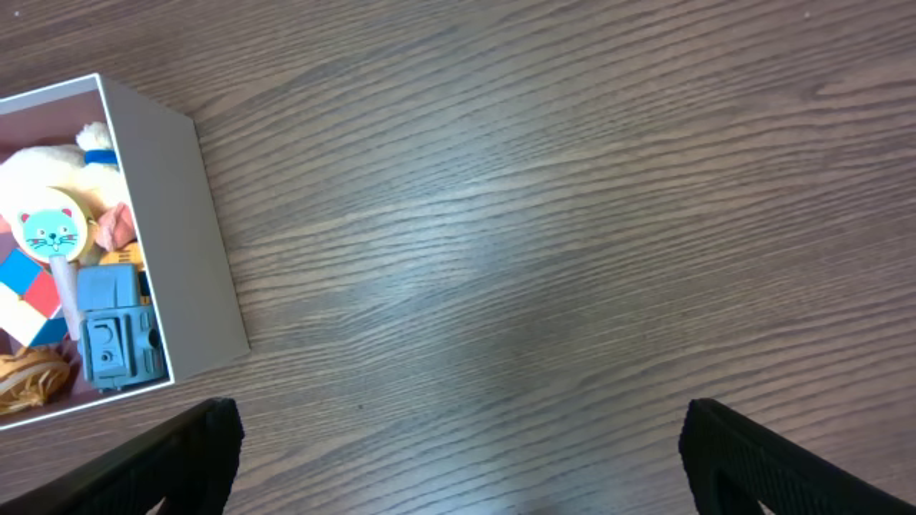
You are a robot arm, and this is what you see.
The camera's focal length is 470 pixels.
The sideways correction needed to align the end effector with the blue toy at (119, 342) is 213 millimetres left.
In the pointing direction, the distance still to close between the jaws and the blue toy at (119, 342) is 169 millimetres.
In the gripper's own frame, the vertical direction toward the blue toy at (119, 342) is down.
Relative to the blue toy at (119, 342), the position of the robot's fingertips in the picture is lower.
